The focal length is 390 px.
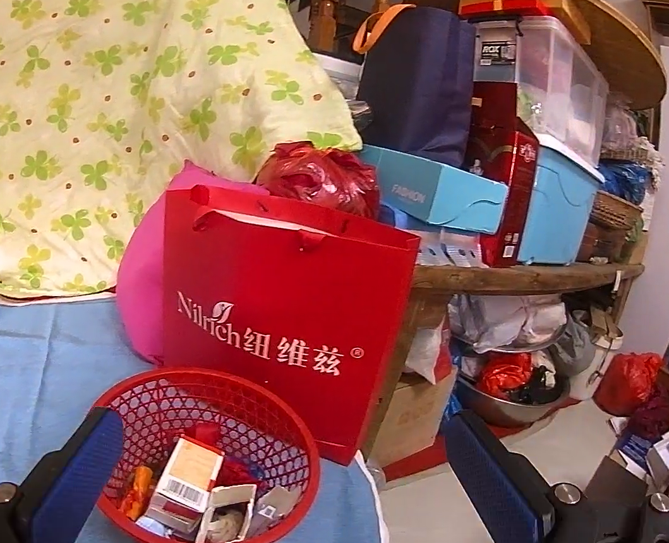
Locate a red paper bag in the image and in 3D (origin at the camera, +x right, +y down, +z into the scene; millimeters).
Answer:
(281, 318), at (-62, 55, 448)

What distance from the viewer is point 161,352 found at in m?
0.627

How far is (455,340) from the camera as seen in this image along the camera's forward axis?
127.3 cm

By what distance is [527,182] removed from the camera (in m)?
0.810

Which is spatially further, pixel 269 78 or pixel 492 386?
pixel 492 386

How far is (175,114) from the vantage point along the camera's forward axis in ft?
2.839

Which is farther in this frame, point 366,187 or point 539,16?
point 539,16

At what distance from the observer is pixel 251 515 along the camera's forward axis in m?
0.308

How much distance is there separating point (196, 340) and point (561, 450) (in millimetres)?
1482

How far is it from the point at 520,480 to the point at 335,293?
14.17 inches

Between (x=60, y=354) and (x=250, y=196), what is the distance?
0.477 meters

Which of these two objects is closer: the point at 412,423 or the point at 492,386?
the point at 412,423

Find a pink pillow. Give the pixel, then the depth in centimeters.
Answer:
(142, 280), 64.4 centimeters

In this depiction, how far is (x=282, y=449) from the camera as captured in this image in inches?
16.43

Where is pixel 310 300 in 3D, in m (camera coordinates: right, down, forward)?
(-0.027, 0.032, 0.434)

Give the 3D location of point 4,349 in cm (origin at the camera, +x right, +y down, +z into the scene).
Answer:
(-64.8, 14.8, 55.2)

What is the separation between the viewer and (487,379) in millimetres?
1254

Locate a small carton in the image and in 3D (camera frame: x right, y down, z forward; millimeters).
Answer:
(186, 476), at (-129, 185, 296)

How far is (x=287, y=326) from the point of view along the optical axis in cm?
45.1

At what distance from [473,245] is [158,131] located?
82.2 centimetres
